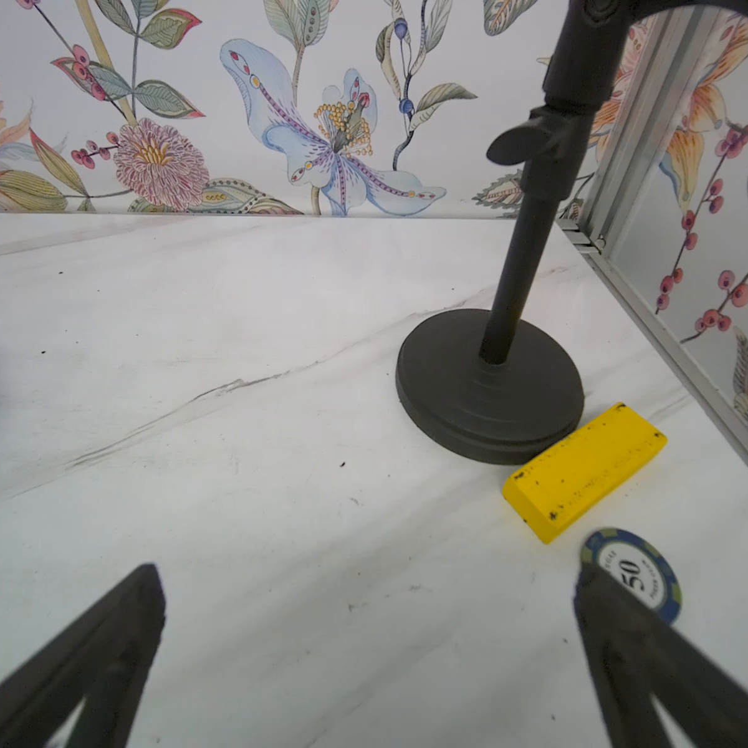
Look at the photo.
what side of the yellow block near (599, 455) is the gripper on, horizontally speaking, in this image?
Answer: left
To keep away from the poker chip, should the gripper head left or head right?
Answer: left
